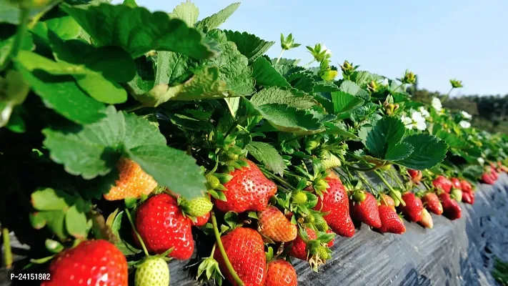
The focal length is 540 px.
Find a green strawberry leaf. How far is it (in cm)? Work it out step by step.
Pixel: (139, 29)
Edges: (61, 8), (213, 51)
Size in pixels = √((213 − 61)² + (51 − 8)²) = 158 px
Actual size ≈ 7.5 cm
Distance = focal length × actual size ÷ size in pixels = 540 × 7.5 ÷ 158 = 25.6 cm
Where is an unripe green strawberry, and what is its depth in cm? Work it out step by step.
Pixel: (197, 206)
Edges: (181, 207), (213, 205)
Size in pixels = √((213 − 181)² + (207 − 205)²) = 32 px
Actual size ≈ 1.9 cm
Distance = focal length × actual size ÷ size in pixels = 540 × 1.9 ÷ 32 = 32.1 cm
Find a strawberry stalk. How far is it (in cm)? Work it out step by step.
Pixel: (136, 232)
Edges: (126, 209), (147, 255)
Size in pixels = √((147 − 126)² + (255 − 209)²) = 51 px
Actual size ≈ 2.9 cm
Distance = focal length × actual size ÷ size in pixels = 540 × 2.9 ÷ 51 = 30.7 cm
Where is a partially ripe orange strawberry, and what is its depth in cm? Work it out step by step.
Pixel: (131, 181)
Edges: (104, 194), (147, 174)
Size in pixels = √((147 − 104)² + (194 − 174)²) = 47 px
Actual size ≈ 2.7 cm
Distance = focal length × actual size ÷ size in pixels = 540 × 2.7 ÷ 47 = 31.0 cm
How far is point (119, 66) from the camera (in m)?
0.265
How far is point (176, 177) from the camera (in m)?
0.254
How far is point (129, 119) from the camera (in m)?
0.275
